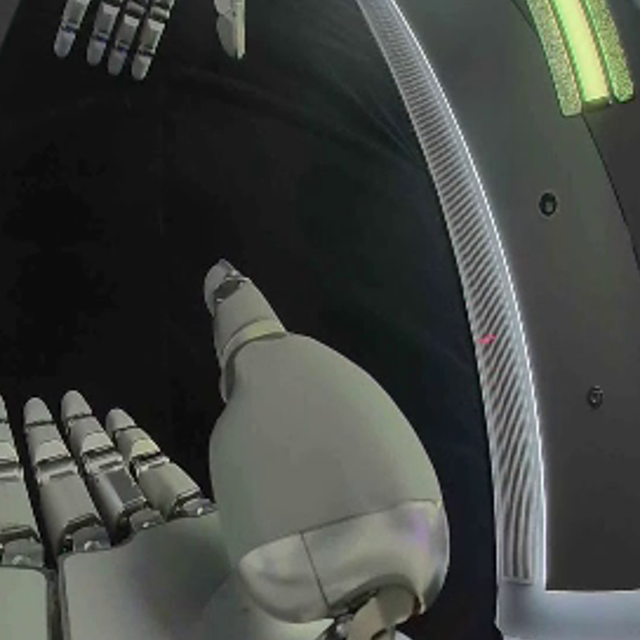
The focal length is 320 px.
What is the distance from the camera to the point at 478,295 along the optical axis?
4.617 feet

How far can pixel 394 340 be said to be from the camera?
1.051 m

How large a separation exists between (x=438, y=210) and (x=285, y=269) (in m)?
1.015

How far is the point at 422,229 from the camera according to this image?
1352 millimetres

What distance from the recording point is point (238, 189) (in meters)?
0.799

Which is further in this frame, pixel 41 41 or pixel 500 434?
pixel 500 434

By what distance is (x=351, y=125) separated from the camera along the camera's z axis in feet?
4.040

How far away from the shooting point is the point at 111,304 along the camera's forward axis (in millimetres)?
532

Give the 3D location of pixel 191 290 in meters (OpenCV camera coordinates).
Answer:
(-0.277, -0.053, 0.650)

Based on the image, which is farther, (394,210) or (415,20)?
(415,20)

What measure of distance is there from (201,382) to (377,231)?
2.533ft

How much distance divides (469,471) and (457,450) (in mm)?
123

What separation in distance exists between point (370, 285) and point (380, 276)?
6.6 cm

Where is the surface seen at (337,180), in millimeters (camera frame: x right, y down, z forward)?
(73, -381, 1071)

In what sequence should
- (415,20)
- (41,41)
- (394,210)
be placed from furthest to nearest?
(415,20)
(394,210)
(41,41)

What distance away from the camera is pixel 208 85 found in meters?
0.827

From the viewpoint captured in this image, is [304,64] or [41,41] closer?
[41,41]

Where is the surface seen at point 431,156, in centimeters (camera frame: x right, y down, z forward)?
(59.6, -64.8, 154.4)

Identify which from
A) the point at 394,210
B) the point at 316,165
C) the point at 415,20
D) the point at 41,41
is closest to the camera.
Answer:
the point at 41,41

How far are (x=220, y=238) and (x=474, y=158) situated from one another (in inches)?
49.66

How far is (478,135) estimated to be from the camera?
136.1 centimetres

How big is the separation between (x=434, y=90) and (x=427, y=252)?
75.4 centimetres

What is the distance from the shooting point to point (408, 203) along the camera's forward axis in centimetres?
133.6
